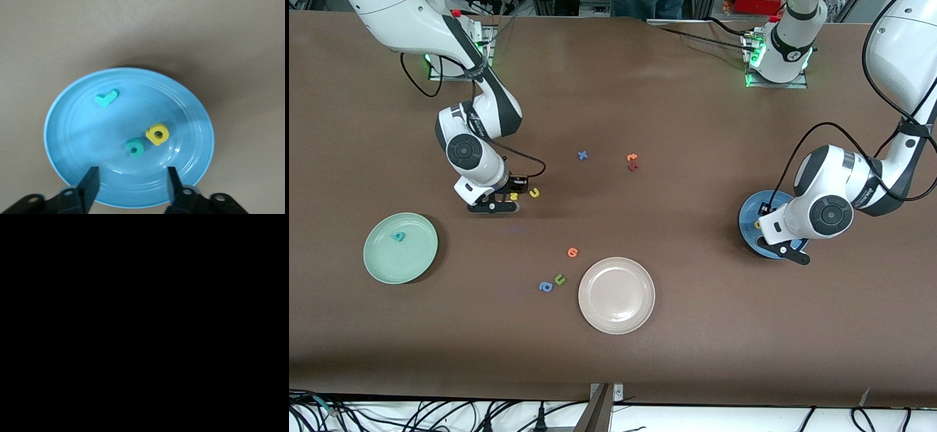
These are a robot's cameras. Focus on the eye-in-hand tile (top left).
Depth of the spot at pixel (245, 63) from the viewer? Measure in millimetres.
186 millimetres
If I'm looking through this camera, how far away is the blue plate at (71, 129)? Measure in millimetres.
208 millimetres
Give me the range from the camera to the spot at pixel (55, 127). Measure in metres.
0.198 metres
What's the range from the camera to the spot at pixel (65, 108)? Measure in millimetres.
191 millimetres
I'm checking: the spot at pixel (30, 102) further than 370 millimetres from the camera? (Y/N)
N
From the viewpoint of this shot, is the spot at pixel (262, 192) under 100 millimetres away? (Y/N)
N
